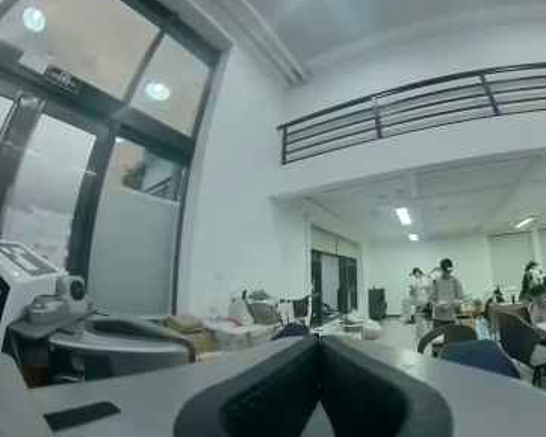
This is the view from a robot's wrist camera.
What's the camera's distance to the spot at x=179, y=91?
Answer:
Somewhere near 3.10 m.
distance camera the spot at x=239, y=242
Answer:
3.24 m, roughly.
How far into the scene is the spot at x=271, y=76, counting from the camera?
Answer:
4.32 m, roughly.
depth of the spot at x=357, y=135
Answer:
Roughly 3.30 m.
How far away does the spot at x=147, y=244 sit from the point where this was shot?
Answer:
About 2.59 m from the camera.
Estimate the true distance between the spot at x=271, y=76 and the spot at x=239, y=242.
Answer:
It's about 3.44 m.
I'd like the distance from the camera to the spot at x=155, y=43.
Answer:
2.76 m or so.
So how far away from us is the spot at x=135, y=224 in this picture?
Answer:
Its depth is about 2.50 m.
